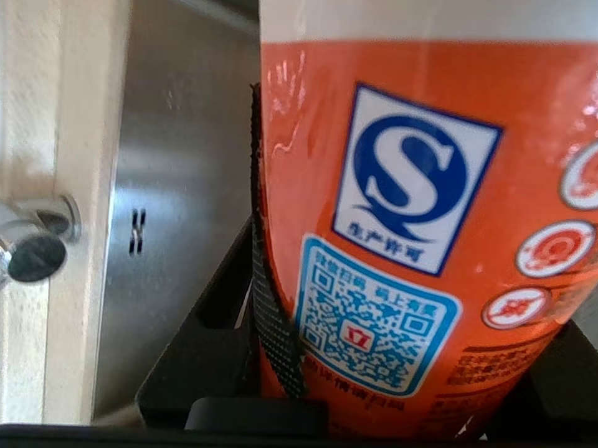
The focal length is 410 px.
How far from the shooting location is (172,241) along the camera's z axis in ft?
1.567

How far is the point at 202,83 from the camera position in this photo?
1.428 ft

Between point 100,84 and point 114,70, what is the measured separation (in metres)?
0.021

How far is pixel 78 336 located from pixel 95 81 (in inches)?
10.72

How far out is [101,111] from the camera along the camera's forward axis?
384mm

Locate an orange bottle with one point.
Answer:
[427, 205]

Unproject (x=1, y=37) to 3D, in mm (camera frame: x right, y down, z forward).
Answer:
(-276, -174, 396)

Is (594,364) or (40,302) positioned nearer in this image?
(594,364)

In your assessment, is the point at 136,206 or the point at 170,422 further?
the point at 136,206

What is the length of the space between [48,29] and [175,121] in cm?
14.7

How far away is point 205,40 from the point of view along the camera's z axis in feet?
1.374

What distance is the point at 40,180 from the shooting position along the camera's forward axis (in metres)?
0.442

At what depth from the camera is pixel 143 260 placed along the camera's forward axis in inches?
18.09

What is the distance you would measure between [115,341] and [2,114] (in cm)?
26.2

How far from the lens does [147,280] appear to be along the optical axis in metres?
0.474

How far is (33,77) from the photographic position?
1.376ft

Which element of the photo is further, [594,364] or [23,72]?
[23,72]

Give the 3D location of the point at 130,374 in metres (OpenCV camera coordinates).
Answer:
(-0.206, 0.185, 0.505)
